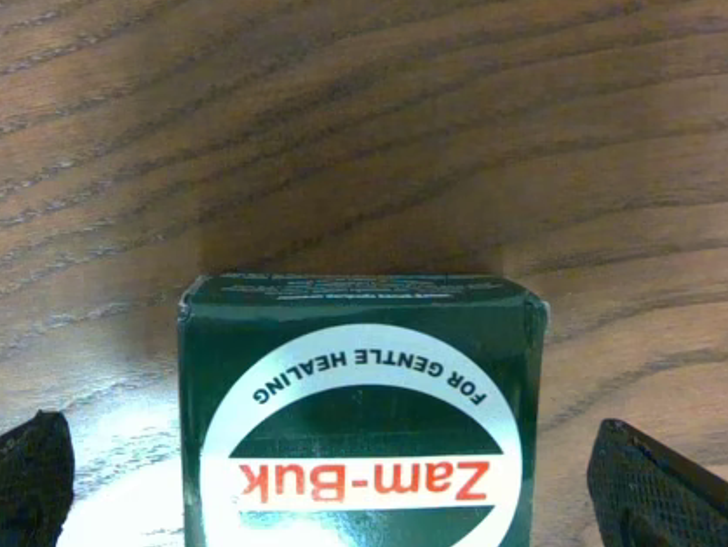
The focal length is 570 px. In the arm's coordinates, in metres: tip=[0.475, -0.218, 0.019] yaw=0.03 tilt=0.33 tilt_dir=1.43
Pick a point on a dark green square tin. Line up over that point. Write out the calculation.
Dark green square tin: pixel (359, 378)
Where the gripper would land: (328, 463)
Error right in the image ≈ 0.004 m
Error up in the image ≈ 0.015 m
Image right, in the arm's axes = (cos(yaw), sin(yaw)) = (cos(0.03), sin(0.03)) = (1.000, 0.030)
Image up, in the arm's axes = (-sin(yaw), cos(yaw)) = (-0.030, 1.000)
Move = error right × image right + error up × image up = 0.004 × (1.000, 0.030) + 0.015 × (-0.030, 1.000) = (0.004, 0.015) m
Goal = tip + move = (0.475, -0.218) + (0.004, 0.015) = (0.479, -0.203) m
Length of the move = √(0.004² + 0.015²) = 0.016 m
Lined up before moving (within 0.02 m)? 0.016 < 0.02, so yes
